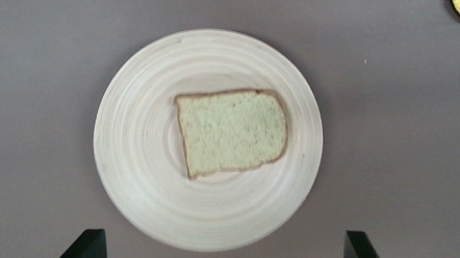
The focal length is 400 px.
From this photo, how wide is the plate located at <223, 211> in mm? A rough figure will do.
308 millimeters
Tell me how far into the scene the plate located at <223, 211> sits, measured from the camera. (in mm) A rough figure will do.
573 millimeters
